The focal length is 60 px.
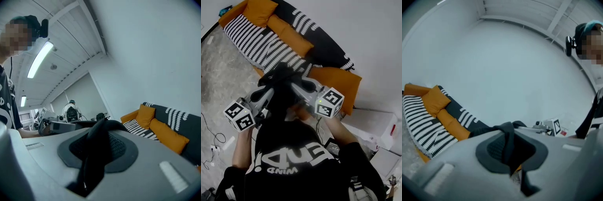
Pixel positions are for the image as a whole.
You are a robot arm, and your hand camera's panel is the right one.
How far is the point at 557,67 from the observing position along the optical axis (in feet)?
2.41

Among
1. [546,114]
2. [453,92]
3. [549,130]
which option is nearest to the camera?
[549,130]

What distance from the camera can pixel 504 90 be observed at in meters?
0.75

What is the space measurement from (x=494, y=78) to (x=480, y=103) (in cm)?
37.5

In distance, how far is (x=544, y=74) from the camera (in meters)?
0.74

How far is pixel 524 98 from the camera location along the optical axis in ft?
2.41

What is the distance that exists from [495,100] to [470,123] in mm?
435

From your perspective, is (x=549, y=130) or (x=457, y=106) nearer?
(x=549, y=130)

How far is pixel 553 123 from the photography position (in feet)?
0.52

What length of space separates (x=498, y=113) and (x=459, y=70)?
920 millimetres

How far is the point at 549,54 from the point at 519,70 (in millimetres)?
807

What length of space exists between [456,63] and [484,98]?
846mm

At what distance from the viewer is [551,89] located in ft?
2.37

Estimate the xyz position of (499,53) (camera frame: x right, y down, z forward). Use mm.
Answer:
(-62, -729, 780)

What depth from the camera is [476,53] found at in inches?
31.31

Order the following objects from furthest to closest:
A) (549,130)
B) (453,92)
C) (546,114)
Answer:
(453,92) > (546,114) > (549,130)

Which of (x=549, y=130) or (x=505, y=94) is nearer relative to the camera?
(x=549, y=130)

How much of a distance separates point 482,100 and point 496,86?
0.25m

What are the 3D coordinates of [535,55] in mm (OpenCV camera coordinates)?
(542, -755, 758)

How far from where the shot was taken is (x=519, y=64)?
76.0 cm

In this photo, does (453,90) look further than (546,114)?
Yes

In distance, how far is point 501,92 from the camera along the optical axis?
752 mm

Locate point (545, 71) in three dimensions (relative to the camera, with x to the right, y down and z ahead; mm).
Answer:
(676, -457, 740)
